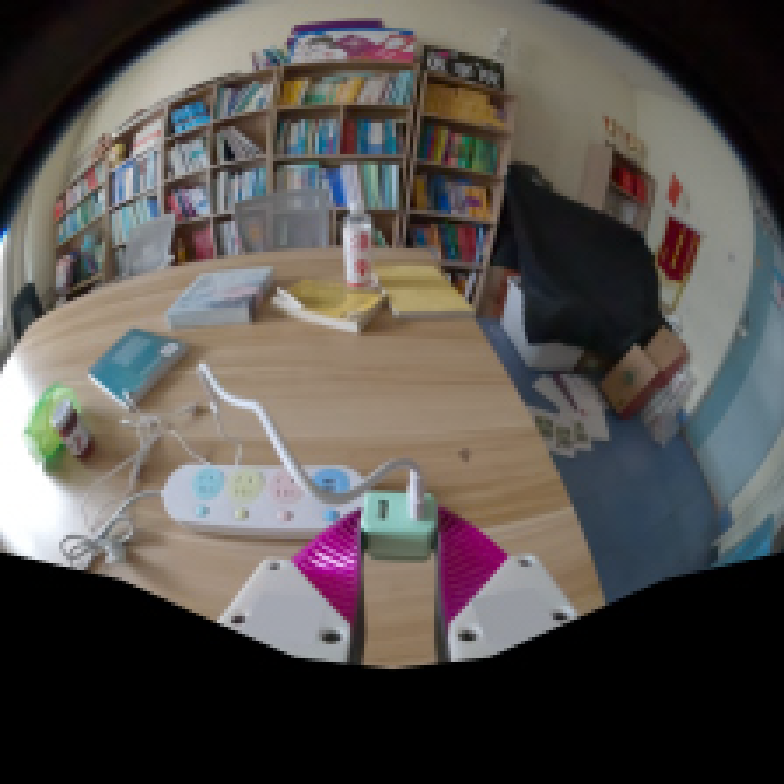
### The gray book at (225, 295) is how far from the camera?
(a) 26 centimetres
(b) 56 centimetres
(b)

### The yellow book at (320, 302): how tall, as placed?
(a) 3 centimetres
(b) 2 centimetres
(a)

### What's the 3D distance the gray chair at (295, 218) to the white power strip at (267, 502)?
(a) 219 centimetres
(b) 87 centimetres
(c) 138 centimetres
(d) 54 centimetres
(c)

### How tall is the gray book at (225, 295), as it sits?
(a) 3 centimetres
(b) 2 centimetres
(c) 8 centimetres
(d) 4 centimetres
(d)

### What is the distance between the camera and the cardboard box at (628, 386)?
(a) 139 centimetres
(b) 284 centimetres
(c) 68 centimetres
(a)

